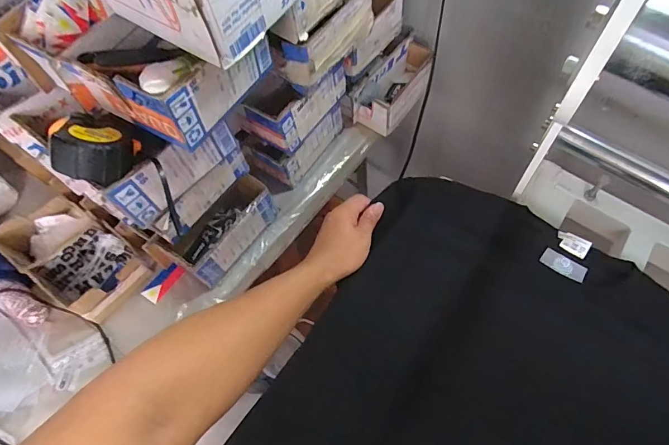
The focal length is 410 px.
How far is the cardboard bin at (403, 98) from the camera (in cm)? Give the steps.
Edge pixels: (426, 46), (359, 124)
Real size ≈ 18.0 cm
Apparent size = √((426 − 359)² + (124 − 46)²) = 103 px
Depth = focal length × real size / apparent size = 410 × 18.0 / 103 = 71.7 cm
